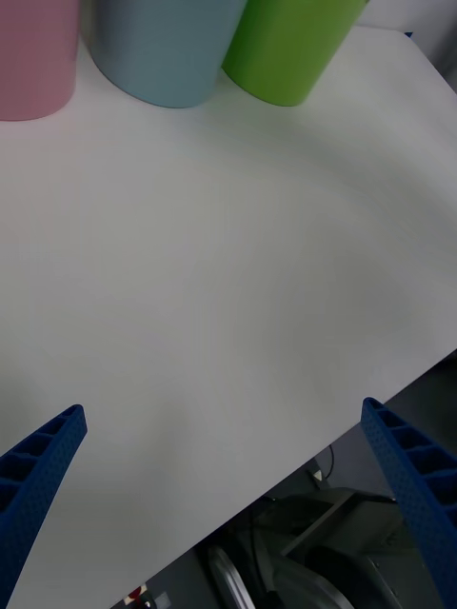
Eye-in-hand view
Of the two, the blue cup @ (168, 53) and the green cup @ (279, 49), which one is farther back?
the green cup
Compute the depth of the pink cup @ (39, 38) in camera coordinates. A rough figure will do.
30 cm
